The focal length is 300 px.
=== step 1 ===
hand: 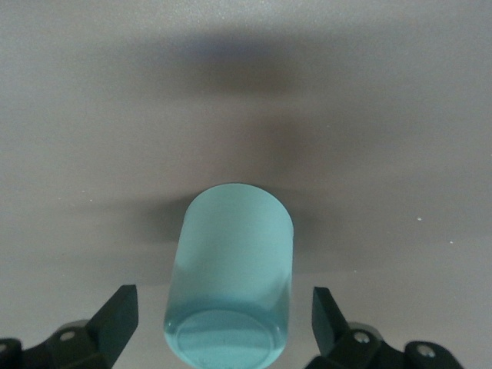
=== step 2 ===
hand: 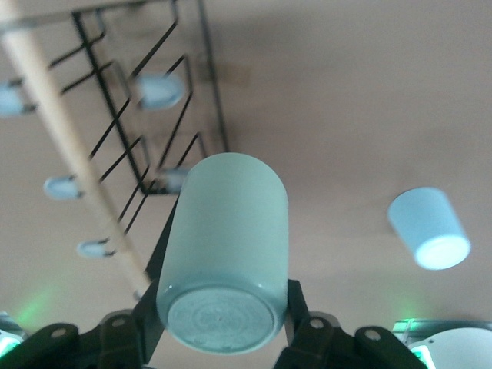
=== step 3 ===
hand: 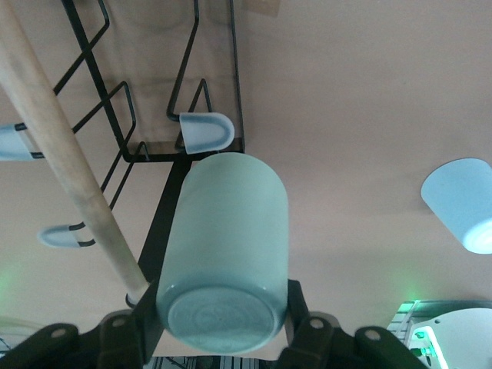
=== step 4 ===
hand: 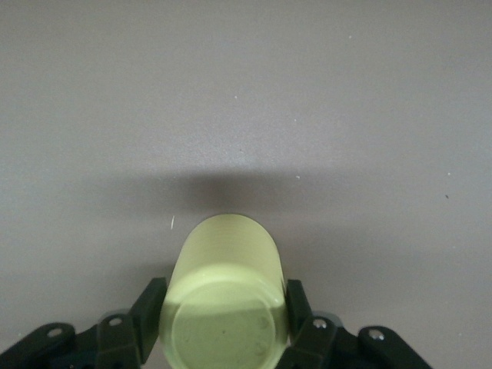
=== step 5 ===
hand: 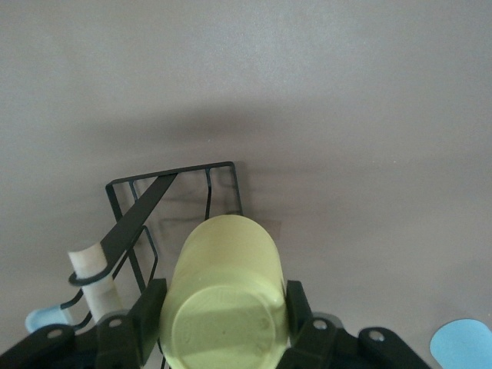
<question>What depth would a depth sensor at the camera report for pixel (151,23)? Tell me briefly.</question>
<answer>The camera depth at pixel (151,23) is 25.9 cm.</answer>
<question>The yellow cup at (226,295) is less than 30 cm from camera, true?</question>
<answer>yep</answer>
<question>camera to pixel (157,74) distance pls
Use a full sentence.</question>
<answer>From the viewpoint of this photo, pixel (157,74) is 27.3 cm away.</answer>
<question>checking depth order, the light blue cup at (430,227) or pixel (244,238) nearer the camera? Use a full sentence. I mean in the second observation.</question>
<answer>The light blue cup at (430,227) and pixel (244,238) differ in depth, and the closer of them is pixel (244,238).</answer>
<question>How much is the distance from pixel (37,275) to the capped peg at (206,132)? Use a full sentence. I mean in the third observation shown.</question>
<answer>The capped peg at (206,132) lies at a distance from pixel (37,275) of about 51.6 cm.</answer>
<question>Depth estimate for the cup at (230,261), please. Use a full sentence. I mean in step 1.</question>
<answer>From the lens, the cup at (230,261) is about 13.8 cm away.</answer>
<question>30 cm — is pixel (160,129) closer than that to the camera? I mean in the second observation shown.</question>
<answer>nope</answer>
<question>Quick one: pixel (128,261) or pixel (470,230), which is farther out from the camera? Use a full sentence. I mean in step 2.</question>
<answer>Between pixel (470,230) and pixel (128,261), the more distant from the lens is pixel (470,230).</answer>
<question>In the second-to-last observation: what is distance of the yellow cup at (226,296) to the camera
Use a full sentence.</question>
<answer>Along the camera's viewing axis, the yellow cup at (226,296) is 12.4 cm out.</answer>
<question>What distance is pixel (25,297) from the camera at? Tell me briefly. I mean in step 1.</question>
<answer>The image puts pixel (25,297) at a depth of 24.1 cm.</answer>
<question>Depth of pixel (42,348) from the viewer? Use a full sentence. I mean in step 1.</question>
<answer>Seen from the camera, pixel (42,348) lies at a depth of 10.3 cm.</answer>
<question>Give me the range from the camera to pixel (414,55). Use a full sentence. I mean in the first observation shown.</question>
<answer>From where the picture was taken, pixel (414,55) is about 15.0 cm away.</answer>
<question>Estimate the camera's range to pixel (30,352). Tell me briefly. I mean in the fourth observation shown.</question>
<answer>The image puts pixel (30,352) at a depth of 9.6 cm.</answer>
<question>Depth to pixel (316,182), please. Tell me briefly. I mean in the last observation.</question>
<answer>The distance between the lens and pixel (316,182) is 30.9 cm.</answer>
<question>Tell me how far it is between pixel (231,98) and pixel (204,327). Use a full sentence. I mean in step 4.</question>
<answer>Measured point to point, pixel (231,98) and pixel (204,327) are 14.5 cm apart.</answer>
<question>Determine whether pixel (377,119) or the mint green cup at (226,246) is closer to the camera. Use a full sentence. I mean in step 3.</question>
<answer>Between pixel (377,119) and the mint green cup at (226,246), the one closer to the camera is the mint green cup at (226,246).</answer>
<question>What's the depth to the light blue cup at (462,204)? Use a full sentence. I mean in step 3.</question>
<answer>The camera depth at the light blue cup at (462,204) is 30.1 cm.</answer>
